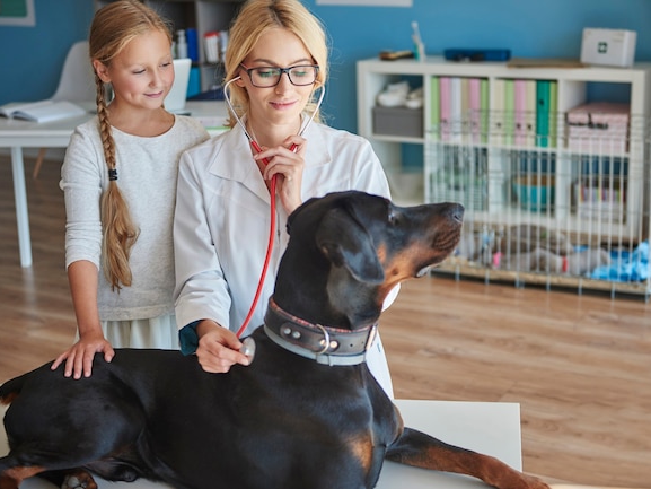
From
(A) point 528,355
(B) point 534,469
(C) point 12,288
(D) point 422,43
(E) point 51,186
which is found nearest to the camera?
(B) point 534,469

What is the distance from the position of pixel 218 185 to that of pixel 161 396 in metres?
0.47

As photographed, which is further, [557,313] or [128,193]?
[557,313]

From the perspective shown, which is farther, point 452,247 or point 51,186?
point 51,186

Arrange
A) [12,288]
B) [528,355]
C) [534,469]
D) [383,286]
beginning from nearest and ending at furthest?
[383,286] → [534,469] → [528,355] → [12,288]

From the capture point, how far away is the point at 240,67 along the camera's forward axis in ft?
5.72

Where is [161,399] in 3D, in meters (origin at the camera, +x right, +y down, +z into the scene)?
(-0.23, 0.22, 1.46)

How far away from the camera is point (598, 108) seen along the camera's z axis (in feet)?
15.0

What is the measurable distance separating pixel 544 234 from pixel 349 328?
3.36m

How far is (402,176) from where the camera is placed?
5.22 metres

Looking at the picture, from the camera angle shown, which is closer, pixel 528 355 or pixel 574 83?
pixel 528 355

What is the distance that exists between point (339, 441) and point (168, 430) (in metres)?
0.27

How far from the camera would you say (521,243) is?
14.8ft

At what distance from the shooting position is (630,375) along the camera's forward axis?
10.9 ft

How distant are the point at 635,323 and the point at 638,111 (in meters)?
1.11

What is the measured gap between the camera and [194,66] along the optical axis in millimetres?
6039

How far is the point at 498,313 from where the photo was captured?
3.92 meters

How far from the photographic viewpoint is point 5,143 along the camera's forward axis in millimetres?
4104

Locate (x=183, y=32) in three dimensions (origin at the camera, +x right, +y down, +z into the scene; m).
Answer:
(-0.81, -1.21, 5.95)

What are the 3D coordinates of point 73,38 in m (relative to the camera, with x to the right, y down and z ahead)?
(-1.62, -1.32, 6.73)

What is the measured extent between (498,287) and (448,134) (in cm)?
90

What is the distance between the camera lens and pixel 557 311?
154 inches

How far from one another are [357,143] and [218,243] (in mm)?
301
